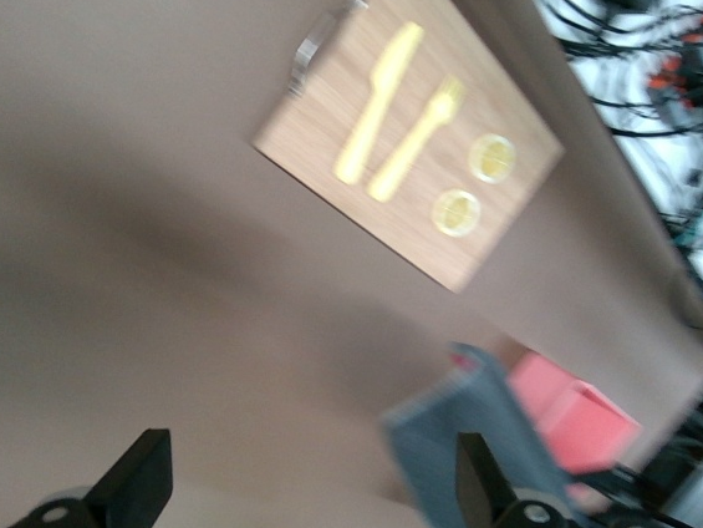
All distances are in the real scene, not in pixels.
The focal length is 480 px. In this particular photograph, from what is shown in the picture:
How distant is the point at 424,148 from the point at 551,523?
0.49 m

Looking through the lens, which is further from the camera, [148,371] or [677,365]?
[677,365]

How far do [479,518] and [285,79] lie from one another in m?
0.44

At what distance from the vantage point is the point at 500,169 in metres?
0.62

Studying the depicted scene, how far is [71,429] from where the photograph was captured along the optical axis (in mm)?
522

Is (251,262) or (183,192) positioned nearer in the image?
(183,192)

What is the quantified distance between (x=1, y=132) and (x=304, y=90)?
265 millimetres

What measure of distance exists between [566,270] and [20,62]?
0.76 m

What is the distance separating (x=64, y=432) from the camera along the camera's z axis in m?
0.52

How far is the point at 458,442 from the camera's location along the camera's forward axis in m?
0.14

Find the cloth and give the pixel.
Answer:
[431, 443]

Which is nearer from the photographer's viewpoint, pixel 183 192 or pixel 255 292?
pixel 183 192

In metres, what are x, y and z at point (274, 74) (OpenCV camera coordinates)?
(-0.075, -0.186, 0.467)

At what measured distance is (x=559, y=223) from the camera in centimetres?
73.2

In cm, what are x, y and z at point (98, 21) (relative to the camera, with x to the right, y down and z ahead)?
(-20.8, -20.0, 38.9)

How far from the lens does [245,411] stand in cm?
61.6

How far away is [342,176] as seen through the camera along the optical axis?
0.53m

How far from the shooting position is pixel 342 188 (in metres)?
0.54

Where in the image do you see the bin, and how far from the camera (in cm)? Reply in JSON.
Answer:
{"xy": [572, 422], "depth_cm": 93.4}
